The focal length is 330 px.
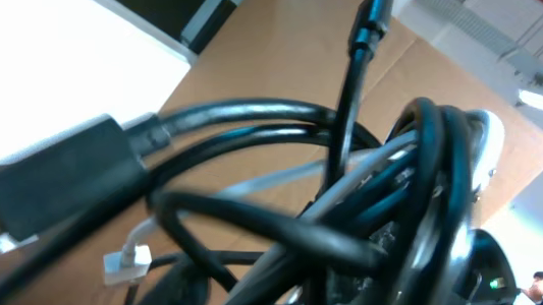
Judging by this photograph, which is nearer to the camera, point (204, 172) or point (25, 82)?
point (25, 82)

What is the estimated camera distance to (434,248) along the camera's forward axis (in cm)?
7.4

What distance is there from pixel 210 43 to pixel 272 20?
178 millimetres

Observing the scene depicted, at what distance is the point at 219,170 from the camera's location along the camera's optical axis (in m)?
0.901

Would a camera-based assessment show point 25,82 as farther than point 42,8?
Yes

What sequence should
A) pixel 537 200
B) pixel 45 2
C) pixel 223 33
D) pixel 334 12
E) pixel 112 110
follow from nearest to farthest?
pixel 45 2
pixel 112 110
pixel 334 12
pixel 223 33
pixel 537 200

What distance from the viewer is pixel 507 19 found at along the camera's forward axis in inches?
88.39

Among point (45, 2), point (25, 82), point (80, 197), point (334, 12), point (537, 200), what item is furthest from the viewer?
point (537, 200)

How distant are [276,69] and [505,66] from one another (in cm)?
213.8

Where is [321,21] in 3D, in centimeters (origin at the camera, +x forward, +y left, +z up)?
(83.2, -12.3, 32.5)

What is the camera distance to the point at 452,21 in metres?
2.348

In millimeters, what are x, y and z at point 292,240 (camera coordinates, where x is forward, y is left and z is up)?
(73, -5, -20)

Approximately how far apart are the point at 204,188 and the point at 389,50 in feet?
1.937

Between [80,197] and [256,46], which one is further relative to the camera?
[256,46]

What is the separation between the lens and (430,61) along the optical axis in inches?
31.03

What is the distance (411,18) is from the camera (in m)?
2.407

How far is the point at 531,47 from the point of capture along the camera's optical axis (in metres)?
2.223

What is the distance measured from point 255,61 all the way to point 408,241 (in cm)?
84.1

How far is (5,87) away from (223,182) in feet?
1.725

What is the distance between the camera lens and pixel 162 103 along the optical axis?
0.924m

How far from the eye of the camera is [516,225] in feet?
7.485

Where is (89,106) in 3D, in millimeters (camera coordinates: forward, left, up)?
(688, 390, 99)

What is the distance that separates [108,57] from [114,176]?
64.8 centimetres
